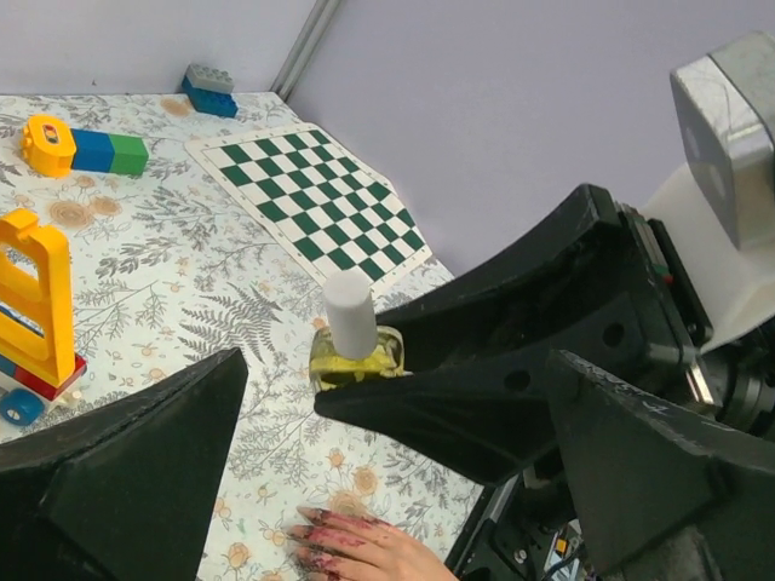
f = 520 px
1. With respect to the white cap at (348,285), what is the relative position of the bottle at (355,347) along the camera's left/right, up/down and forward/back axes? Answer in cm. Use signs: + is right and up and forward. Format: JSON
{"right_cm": 0.1, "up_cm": -2.1, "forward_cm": 1.2}
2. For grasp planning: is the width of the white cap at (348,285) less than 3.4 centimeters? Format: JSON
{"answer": true}
